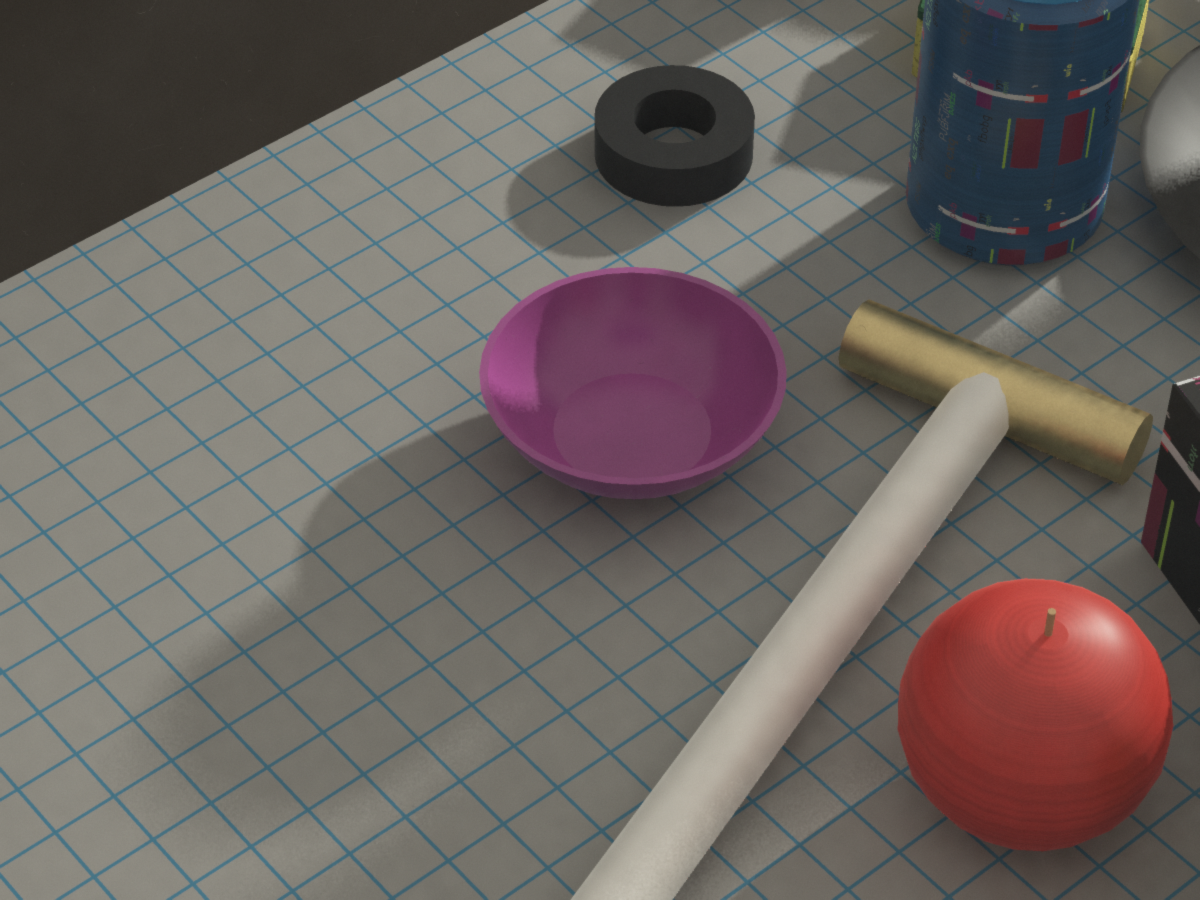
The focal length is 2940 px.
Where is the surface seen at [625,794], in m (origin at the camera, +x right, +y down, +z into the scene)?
(0.008, 0.110, 0.934)

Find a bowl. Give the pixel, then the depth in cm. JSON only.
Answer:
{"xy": [632, 380], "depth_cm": 105.5}

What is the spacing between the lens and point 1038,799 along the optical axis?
0.872 metres

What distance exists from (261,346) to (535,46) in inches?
7.85

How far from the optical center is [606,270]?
105.3 centimetres

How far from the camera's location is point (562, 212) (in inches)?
44.23

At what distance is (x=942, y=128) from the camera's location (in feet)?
3.498

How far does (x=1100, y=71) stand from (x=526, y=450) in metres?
0.246

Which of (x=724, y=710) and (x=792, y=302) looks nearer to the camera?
(x=724, y=710)

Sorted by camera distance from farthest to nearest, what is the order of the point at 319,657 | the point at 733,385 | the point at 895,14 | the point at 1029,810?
the point at 895,14 > the point at 733,385 > the point at 319,657 > the point at 1029,810

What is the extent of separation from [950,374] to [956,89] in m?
0.104

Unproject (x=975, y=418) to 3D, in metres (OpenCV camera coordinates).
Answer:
(0.130, -0.011, 1.014)

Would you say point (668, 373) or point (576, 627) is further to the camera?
point (668, 373)

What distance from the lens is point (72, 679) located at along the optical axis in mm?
966

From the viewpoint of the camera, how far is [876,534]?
3.201ft

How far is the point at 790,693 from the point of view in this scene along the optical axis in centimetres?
93.3

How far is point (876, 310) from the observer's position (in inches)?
41.26

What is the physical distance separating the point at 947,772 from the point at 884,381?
0.674 feet
